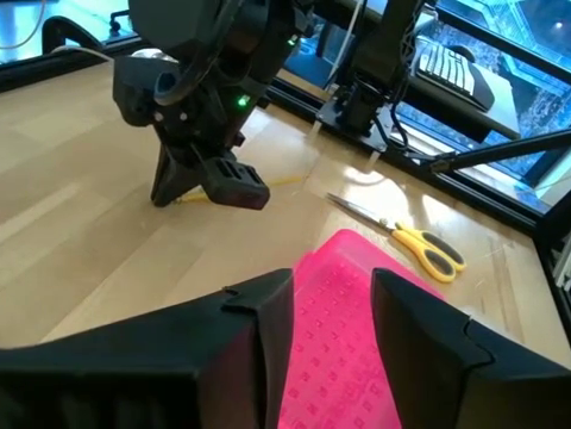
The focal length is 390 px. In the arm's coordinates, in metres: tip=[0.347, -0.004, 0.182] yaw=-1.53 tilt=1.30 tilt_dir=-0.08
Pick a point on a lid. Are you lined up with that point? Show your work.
Lid: at (342, 322)
Spot straight below the gripper: below the picture
Offset right in the picture ≈ 0.116 m
Offset up in the picture ≈ 0.145 m
Picture right, in the arm's axes = (cos(yaw), sin(yaw)) = (cos(-1.53), sin(-1.53)) = (0.041, -0.999)
Picture up, in the arm's axes = (-sin(yaw), cos(yaw)) = (0.999, 0.041)
Move = offset right × picture right + offset up × picture up = 0.116 × (0.041, -0.999) + 0.145 × (0.999, 0.041) = (0.150, -0.110) m
Goal = tip + move = (0.347, -0.004) + (0.150, -0.110) = (0.497, -0.114) m
Distance to move = √(0.150² + (-0.110)²) = 0.186 m
Lined up (within 0.02 m)? 0.186 ≥ 0.02, so no
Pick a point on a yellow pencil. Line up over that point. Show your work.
Yellow pencil: at (284, 179)
Spot straight below the gripper: below the picture
Offset right in the picture ≈ 0.057 m
Offset up in the picture ≈ 0.350 m
Picture right, in the arm's axes = (cos(yaw), sin(yaw)) = (cos(-1.53), sin(-1.53)) = (0.041, -0.999)
Picture up, in the arm's axes = (-sin(yaw), cos(yaw)) = (0.999, 0.041)
Move = offset right × picture right + offset up × picture up = 0.057 × (0.041, -0.999) + 0.350 × (0.999, 0.041) = (0.352, -0.043) m
Goal = tip + move = (0.347, -0.004) + (0.352, -0.043) = (0.699, -0.047) m
Distance to move = √(0.352² + (-0.043)²) = 0.355 m
Lined up before moving (within 0.02 m)? 0.355 ≥ 0.02, so no
